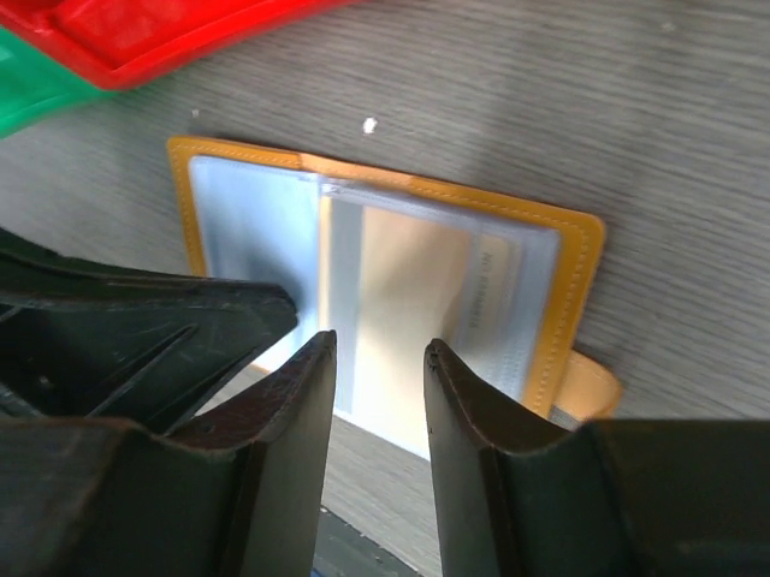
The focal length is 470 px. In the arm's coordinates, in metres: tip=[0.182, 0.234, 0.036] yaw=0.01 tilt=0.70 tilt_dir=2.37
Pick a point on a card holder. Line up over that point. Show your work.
Card holder: at (391, 259)
Spot straight below the gripper: (402, 325)
Offset right in the picture ≈ -0.004 m
Offset up in the picture ≈ 0.023 m
Picture right, in the arm's axes = (cos(yaw), sin(yaw)) = (cos(0.01), sin(0.01)) = (1.000, 0.010)
Picture up, in the arm's axes = (-sin(yaw), cos(yaw)) = (-0.010, 1.000)
Move = offset right · picture right + offset up · picture up = -0.004 · (1.000, 0.010) + 0.023 · (-0.010, 1.000) = (-0.004, 0.023) m
Target = tip + move = (0.182, 0.234) + (-0.004, 0.023) = (0.178, 0.257) m
Length of the move = √((-0.004)² + 0.023²) = 0.023 m
Lined up already (within 0.02 m)? 0.023 ≥ 0.02, so no
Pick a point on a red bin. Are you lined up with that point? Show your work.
Red bin: at (116, 42)
Spot straight below the gripper: (402, 325)
Offset right in the picture ≈ -0.077 m
Offset up in the picture ≈ 0.087 m
Picture right, in the arm's axes = (cos(yaw), sin(yaw)) = (cos(0.01), sin(0.01)) = (1.000, 0.010)
Picture up, in the arm's axes = (-sin(yaw), cos(yaw)) = (-0.010, 1.000)
Move = offset right · picture right + offset up · picture up = -0.077 · (1.000, 0.010) + 0.087 · (-0.010, 1.000) = (-0.078, 0.086) m
Target = tip + move = (0.182, 0.234) + (-0.078, 0.086) = (0.104, 0.320) m
Length of the move = √((-0.078)² + 0.086²) = 0.116 m
Lined up (within 0.02 m)? 0.116 ≥ 0.02, so no
